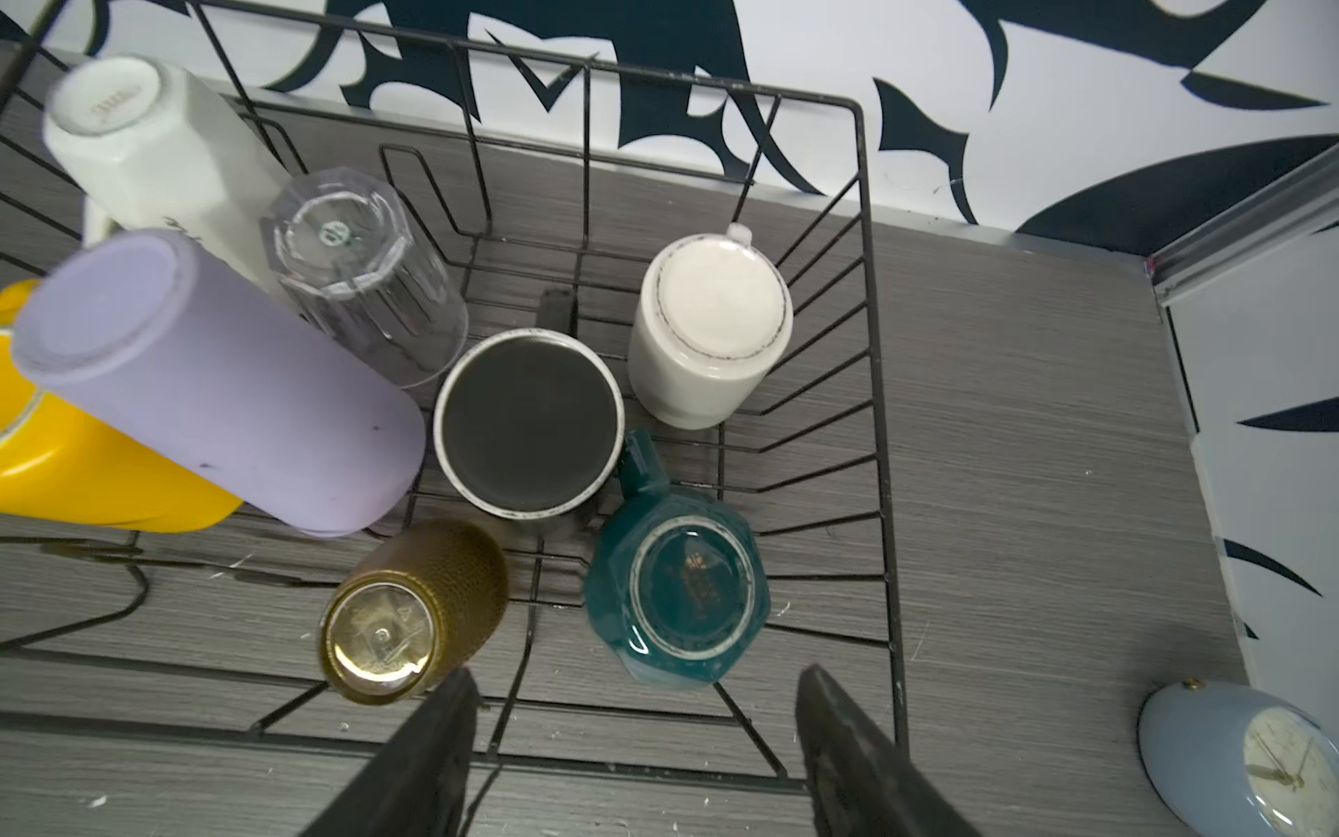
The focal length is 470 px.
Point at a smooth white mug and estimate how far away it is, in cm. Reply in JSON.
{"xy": [713, 321], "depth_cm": 23.9}
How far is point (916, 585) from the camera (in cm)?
31.9
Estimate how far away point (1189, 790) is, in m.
0.276
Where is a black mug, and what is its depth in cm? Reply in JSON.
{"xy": [527, 416], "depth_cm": 20.0}
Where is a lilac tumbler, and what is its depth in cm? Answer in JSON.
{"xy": [146, 333], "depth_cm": 14.6}
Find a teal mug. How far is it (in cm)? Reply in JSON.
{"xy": [676, 582], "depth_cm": 17.1}
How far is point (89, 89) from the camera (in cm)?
20.8
